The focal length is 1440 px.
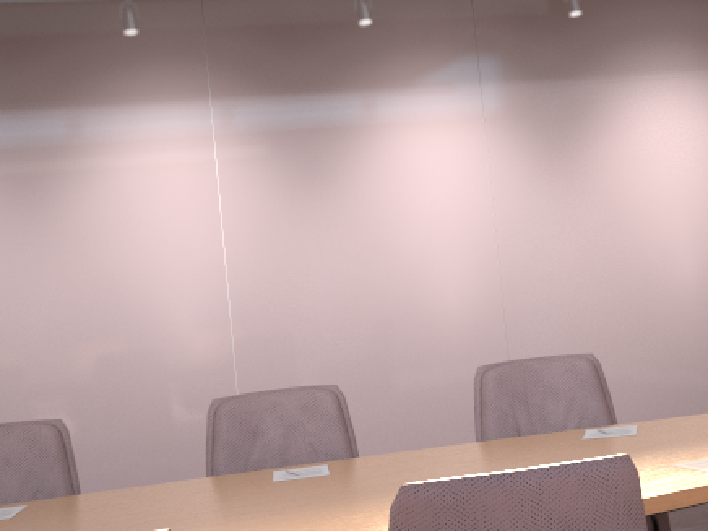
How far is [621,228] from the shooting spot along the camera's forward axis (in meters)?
8.45

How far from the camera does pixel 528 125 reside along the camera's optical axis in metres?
8.33

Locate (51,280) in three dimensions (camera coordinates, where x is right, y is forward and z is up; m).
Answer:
(-1.55, 7.66, -0.07)

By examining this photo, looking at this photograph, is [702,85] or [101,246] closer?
[101,246]

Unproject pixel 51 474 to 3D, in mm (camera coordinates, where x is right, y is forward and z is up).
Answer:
(-1001, 4982, -693)

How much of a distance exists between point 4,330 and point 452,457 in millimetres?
3782

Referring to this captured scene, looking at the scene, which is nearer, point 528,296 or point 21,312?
point 21,312

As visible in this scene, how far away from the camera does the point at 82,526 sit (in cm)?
394

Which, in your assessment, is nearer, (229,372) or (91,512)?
(91,512)

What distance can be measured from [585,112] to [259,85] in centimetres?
195

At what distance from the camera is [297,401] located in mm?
5189

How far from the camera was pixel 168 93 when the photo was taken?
25.7 ft

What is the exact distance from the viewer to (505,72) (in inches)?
327

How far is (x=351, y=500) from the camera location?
3834 mm

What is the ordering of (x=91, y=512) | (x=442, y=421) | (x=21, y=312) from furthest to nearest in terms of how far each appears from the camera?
(x=442, y=421) → (x=21, y=312) → (x=91, y=512)

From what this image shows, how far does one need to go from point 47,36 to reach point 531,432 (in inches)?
148

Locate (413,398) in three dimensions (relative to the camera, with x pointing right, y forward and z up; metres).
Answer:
(0.34, 8.12, -0.74)

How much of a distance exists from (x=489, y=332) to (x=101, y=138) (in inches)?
94.5

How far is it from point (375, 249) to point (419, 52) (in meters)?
1.15

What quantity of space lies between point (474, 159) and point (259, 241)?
1333 millimetres

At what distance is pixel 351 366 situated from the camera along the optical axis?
316 inches

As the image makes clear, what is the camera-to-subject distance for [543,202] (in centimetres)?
833

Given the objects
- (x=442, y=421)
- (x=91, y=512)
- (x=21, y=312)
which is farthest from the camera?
(x=442, y=421)
